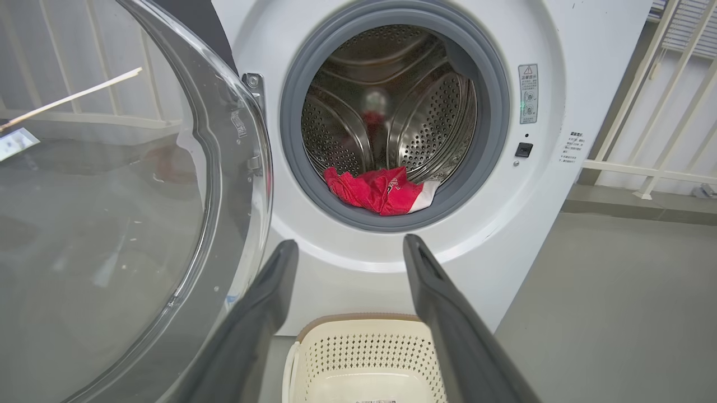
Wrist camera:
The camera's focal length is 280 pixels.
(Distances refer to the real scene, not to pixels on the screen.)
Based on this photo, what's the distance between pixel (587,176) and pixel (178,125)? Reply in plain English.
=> Going straight from pixel (587,176) to pixel (178,125) covers 63.6 inches.
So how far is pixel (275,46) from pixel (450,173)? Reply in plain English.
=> The distance from pixel (275,46) to pixel (450,173) is 13.0 inches.
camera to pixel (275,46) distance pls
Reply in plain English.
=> In camera coordinates, pixel (275,46) has a depth of 13.0 inches.
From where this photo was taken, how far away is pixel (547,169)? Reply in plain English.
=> Looking through the camera, pixel (547,169) is about 15.5 inches away.
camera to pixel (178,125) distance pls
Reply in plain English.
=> Relative to the camera, pixel (178,125) sits at a depth of 9.1 inches.
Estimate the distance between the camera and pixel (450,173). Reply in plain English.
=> In this image, the depth of pixel (450,173) is roughly 18.7 inches.
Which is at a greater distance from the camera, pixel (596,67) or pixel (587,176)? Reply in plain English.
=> Given pixel (596,67) and pixel (587,176), the farther one from the lens is pixel (587,176).
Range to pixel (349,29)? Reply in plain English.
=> The distance between the lens and pixel (349,29) is 12.7 inches.
